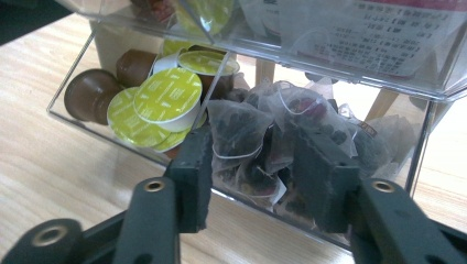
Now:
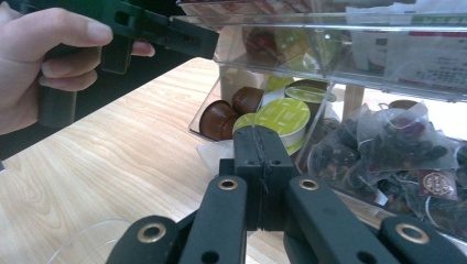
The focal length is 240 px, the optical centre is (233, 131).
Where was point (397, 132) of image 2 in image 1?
[296, 117]
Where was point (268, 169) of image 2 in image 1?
on the gripper
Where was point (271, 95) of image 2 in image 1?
[163, 62]
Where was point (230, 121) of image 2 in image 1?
[108, 98]
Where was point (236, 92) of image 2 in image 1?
[120, 57]
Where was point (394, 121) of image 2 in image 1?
[295, 102]
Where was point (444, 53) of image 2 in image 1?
[343, 22]
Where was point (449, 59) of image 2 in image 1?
[349, 32]
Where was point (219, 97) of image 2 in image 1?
[97, 63]
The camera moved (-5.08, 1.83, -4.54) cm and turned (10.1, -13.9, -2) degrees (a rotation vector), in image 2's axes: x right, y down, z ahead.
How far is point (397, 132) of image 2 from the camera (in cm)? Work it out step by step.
Same point in image 1: (296, 117)
Lens distortion: small
Without the rotation = (296, 117) rotated by (-10.1, 13.9, 2) degrees = (364, 164)
Disparity in x = 364 - 397 = -33 px
Pixels from centre = 364 - 233 = 131 px
Depth = (focal length * move right - pixels from centre * move ahead) / disparity = (240 * (-5.08) - 131 * (-4.54)) / (-33) = (-1219.2 - (-594.74)) / (-33) = -624.46 / (-33) = 18.9 cm
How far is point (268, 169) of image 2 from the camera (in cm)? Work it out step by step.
Same point in image 1: it moves with the camera, so can't triangulate
Depth by eye: about 7.7 cm
